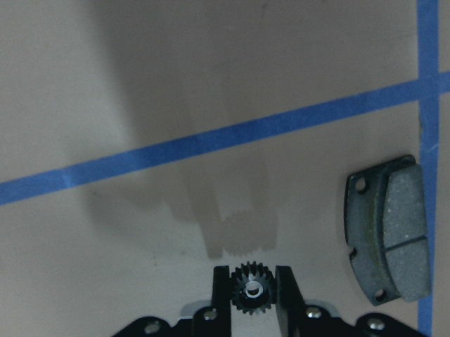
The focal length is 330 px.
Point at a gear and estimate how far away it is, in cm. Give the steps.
Location: (254, 281)
Endpoints: (252, 262), (254, 311)
Span in pixels = sqrt((254 - 252)^2 + (311 - 262)^2) = 49 px
True span ≈ 2.1 cm
Distance from the camera = focal length * true span / span in pixels = 330 * 2.1 / 49 = 14.1 cm
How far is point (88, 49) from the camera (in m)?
0.128
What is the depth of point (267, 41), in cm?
13.6
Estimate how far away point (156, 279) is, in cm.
16.9
